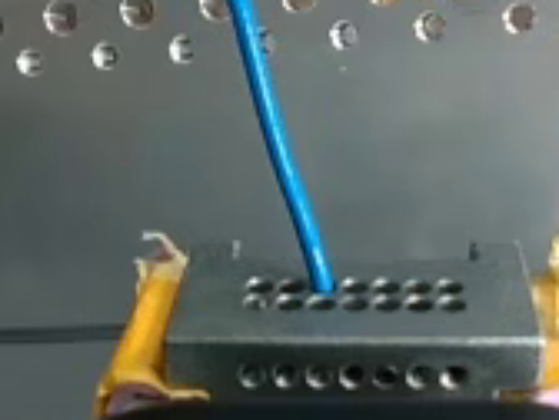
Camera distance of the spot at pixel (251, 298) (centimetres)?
Approx. 11.6 centimeters
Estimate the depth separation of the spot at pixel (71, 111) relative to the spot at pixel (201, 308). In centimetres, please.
Approx. 13.9 centimeters
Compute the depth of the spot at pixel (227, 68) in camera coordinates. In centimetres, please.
Approx. 24.1 centimeters
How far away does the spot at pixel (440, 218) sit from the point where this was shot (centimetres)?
Approx. 23.4 centimeters
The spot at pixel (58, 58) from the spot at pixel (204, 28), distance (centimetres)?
Approx. 3.9 centimeters
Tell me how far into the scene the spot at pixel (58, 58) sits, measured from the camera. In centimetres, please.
Approx. 25.2 centimeters
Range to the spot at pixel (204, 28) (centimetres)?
Approx. 24.1 centimeters
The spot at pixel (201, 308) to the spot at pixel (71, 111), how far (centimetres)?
Approx. 15.0 centimeters
